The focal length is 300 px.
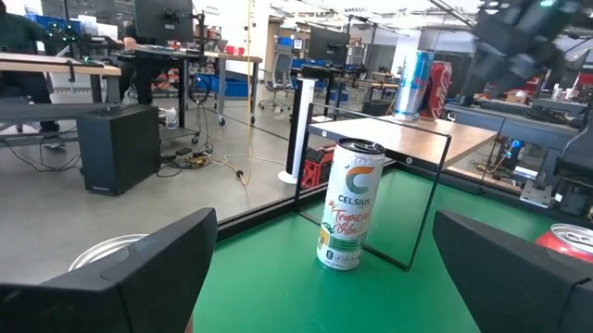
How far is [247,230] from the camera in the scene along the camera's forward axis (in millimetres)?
428

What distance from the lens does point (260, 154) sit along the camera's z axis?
303.4cm

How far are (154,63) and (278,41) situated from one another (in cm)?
195.3

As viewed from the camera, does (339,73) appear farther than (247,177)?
Yes

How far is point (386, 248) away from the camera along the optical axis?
42.8cm

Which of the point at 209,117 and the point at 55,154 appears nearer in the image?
the point at 55,154

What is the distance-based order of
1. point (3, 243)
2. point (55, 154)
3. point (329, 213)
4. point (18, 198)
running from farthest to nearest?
1. point (55, 154)
2. point (18, 198)
3. point (3, 243)
4. point (329, 213)

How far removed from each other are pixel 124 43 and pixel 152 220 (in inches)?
61.29

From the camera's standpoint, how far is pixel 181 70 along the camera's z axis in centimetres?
279.6

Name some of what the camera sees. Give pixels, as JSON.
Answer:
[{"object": "shelf", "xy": [435, 139]}]

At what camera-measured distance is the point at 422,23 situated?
3.77 meters

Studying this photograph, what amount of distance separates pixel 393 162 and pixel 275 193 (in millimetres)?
1554

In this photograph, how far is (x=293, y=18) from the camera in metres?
4.13

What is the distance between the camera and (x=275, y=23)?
161.89 inches

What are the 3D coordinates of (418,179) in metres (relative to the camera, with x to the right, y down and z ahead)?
(0.284, 0.025, 0.713)

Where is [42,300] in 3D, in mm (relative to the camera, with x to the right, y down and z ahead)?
(-36, 18, 41)

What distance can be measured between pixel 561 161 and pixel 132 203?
209.4 centimetres

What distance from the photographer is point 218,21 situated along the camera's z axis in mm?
3657
